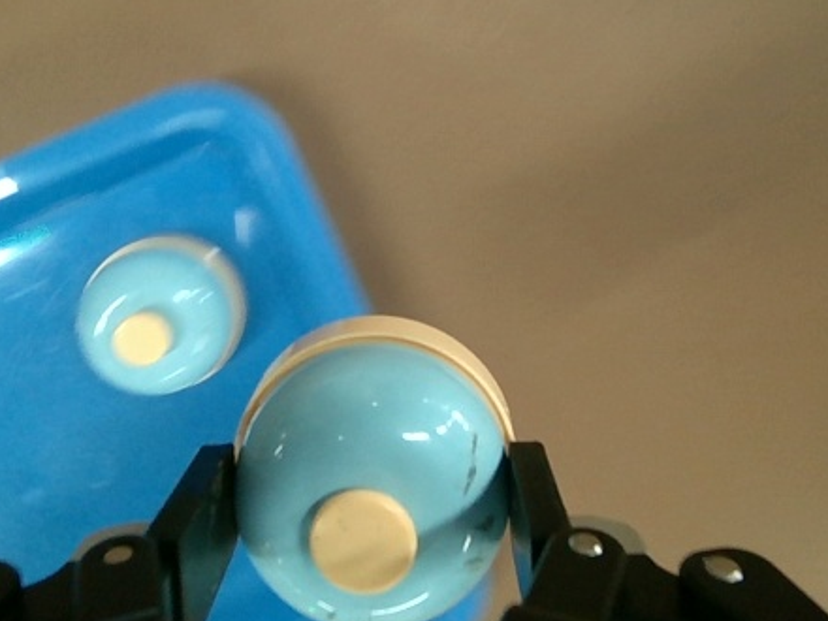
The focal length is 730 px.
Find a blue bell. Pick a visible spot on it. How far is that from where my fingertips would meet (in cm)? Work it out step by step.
Where the fingertips would meet: at (370, 475), depth ≈ 16.4 cm
Blue bell: at (367, 497), depth ≈ 13.3 cm
Forward = object depth - fingertip depth = 13.3 - 16.4 = -3.1 cm
Right of the fingertips ≈ 0.2 cm
Down from the fingertips ≈ -0.7 cm
Distance = √(forward² + right² + down²) = √((-3.1)² + 0.2² + (-0.7)²) = 3.2 cm
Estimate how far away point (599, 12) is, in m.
0.313
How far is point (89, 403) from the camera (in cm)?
30.7
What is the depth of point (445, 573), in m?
0.140
